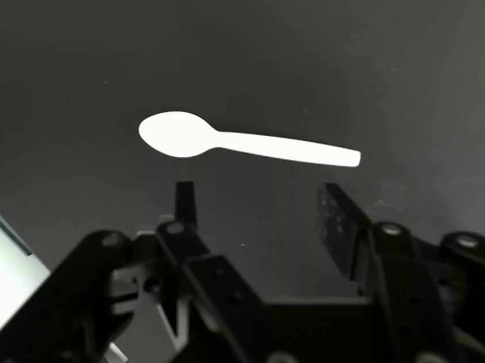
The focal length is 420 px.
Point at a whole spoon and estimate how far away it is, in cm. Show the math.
Position in the image: (288, 148)
Edges: (138, 131), (342, 147)
Size in the image = √((342 - 138)² + (147 - 131)²) = 205 px
Actual size ≈ 14.3 cm
Depth = focal length · actual size / size in the image = 420 · 14.3 / 205 = 29.3 cm
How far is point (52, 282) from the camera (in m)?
0.100
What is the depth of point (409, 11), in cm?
22.6
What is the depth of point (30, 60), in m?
0.324
